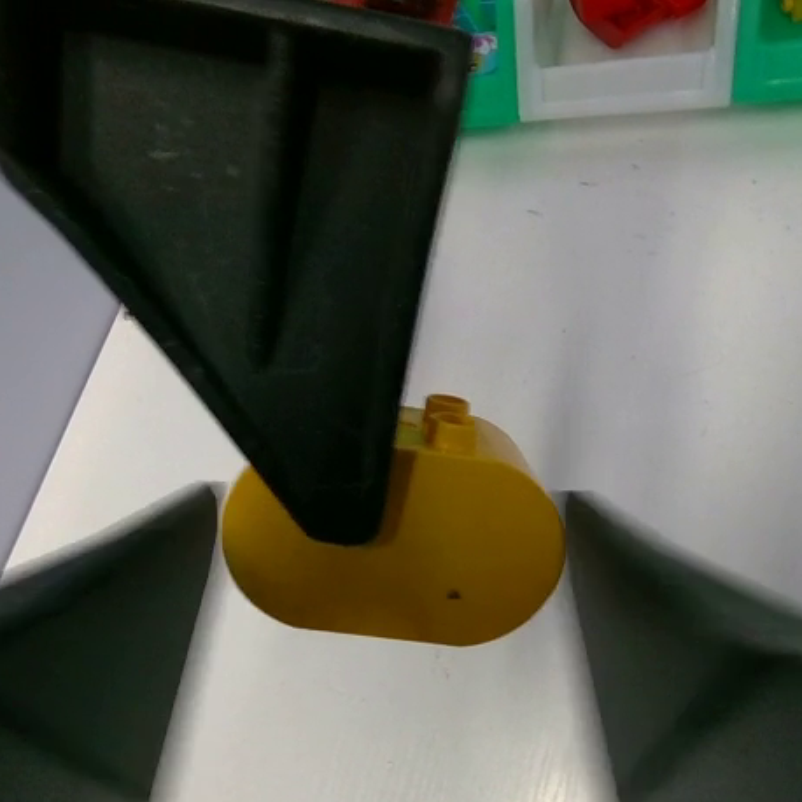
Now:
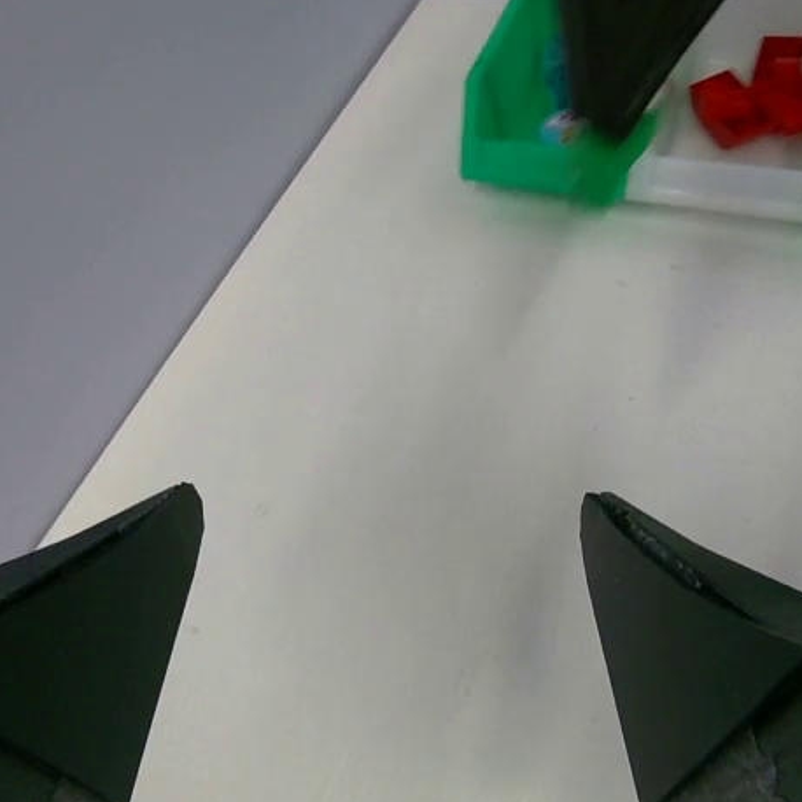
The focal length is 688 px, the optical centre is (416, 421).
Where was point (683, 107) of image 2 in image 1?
[567, 12]
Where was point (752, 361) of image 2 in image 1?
[680, 266]
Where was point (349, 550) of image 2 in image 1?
hidden
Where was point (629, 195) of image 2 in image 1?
[524, 116]
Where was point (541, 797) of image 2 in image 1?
[541, 770]
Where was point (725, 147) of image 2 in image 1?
[615, 45]
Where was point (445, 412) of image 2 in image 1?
hidden
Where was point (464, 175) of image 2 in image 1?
hidden
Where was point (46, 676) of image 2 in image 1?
on the gripper
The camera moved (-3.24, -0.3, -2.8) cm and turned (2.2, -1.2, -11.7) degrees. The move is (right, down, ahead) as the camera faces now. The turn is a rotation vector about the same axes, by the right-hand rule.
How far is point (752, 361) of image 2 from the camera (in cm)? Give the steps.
In image 1: (680, 266)
Lens distortion: small
Corrected for the turn = (680, 266) rotated by (-2.2, 1.2, 11.7) degrees = (718, 350)
Parallax in x = 718 - 752 = -34 px
Pixels from centre = 718 - 416 = 302 px
Depth = (focal length · move right - pixels from centre · move ahead) / parallax = (688 · (-3.24) - 302 · (-2.8)) / (-34) = (-2229.12 - (-845.6)) / (-34) = -1383.52 / (-34) = 40.7 cm
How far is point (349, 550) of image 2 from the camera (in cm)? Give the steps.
In image 1: hidden, so can't triangulate
Estimated depth ≈ 41.3 cm
